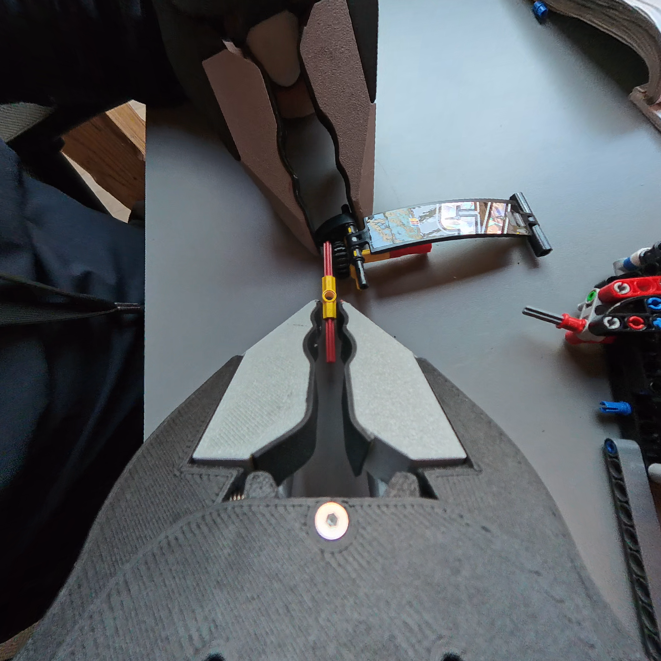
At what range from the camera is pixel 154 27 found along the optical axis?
0.675ft

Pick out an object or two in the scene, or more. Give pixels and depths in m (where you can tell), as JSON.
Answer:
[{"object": "black gear", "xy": [341, 257], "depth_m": 0.153}, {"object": "yellow sleeve", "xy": [329, 295]}, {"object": "red axle", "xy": [328, 336], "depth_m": 0.139}, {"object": "thick open booklet", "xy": [629, 29], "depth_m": 0.157}]

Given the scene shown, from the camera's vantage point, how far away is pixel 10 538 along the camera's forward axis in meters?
0.177

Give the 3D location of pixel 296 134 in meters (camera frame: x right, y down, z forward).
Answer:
(-0.026, -0.150, 0.212)

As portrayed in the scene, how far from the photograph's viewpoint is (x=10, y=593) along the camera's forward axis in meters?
0.208

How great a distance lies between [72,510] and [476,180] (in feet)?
1.198

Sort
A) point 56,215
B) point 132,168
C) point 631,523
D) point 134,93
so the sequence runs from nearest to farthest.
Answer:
point 631,523 < point 56,215 < point 134,93 < point 132,168

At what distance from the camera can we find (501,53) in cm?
19.6

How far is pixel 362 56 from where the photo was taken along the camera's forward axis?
12.5 centimetres

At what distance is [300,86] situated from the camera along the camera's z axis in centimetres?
16.9

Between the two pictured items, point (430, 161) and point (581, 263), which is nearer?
point (581, 263)

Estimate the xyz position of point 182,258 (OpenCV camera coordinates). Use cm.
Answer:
(-10.5, -5.1, 19.7)

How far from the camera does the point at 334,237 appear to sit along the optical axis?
159 mm

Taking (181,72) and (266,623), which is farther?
(181,72)

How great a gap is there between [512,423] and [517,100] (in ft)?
0.673

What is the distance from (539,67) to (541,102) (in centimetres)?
3.1

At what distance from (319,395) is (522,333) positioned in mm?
109

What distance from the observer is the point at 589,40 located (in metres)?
0.185
